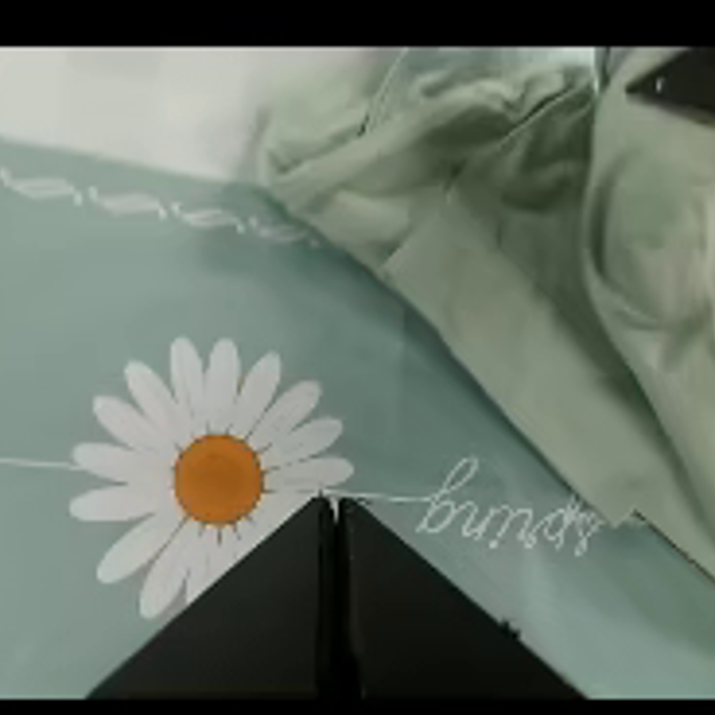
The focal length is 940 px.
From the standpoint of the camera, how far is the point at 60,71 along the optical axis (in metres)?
0.39

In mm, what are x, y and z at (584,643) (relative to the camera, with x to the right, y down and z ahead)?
(106, 133, 431)

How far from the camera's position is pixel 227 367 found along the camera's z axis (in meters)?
0.39

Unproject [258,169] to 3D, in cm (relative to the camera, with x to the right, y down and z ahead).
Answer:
(-4.4, -8.3, 41.6)

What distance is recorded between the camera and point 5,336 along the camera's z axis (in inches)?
14.13

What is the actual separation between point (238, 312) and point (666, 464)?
214 millimetres

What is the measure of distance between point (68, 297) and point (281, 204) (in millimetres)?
104

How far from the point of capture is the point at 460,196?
429 millimetres

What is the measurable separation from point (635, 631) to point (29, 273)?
1.044 feet

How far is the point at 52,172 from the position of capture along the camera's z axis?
37.9 centimetres

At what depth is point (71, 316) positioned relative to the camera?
37.0cm

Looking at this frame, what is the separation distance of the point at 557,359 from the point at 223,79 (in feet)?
0.65

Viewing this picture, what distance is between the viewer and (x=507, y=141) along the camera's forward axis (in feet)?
1.41

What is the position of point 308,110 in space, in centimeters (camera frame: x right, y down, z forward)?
(-2.2, -11.3, 43.1)

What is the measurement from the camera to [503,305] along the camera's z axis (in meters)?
0.43

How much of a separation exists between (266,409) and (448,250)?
0.11m

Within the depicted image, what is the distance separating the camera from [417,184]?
431 mm

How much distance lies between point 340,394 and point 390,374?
27mm
